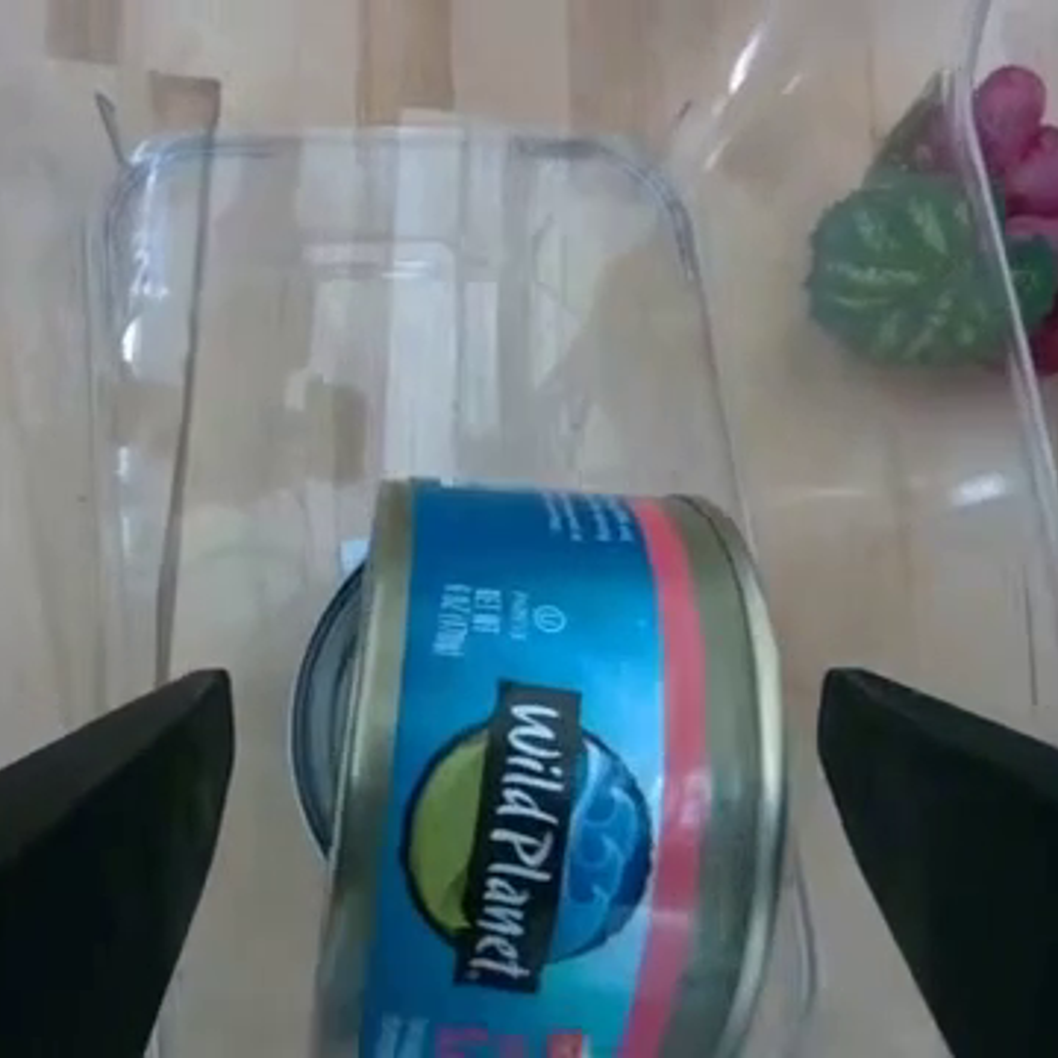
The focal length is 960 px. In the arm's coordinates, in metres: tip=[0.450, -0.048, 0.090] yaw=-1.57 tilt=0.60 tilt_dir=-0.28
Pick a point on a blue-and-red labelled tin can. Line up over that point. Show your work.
Blue-and-red labelled tin can: at (562, 812)
Spot straight below the gripper: (536, 704)
Error right in the image: about -0.001 m
Error up in the image: about -0.011 m
Image right, in the arm's axes = (cos(yaw), sin(yaw)) = (cos(-1.57), sin(-1.57)) = (0.001, -1.000)
Image up, in the arm's axes = (-sin(yaw), cos(yaw)) = (1.000, 0.001)
Move = error right * image right + error up * image up = -0.001 * (0.001, -1.000) + (-0.011) * (1.000, 0.001) = (-0.011, 0.001) m
Goal = tip + move = (0.450, -0.048) + (-0.011, 0.001) = (0.439, -0.047) m
Distance to move = sqrt((-0.011)^2 + 0.001^2) = 0.011 m
Lined up already (within 0.02 m)? 0.011 < 0.02, so yes
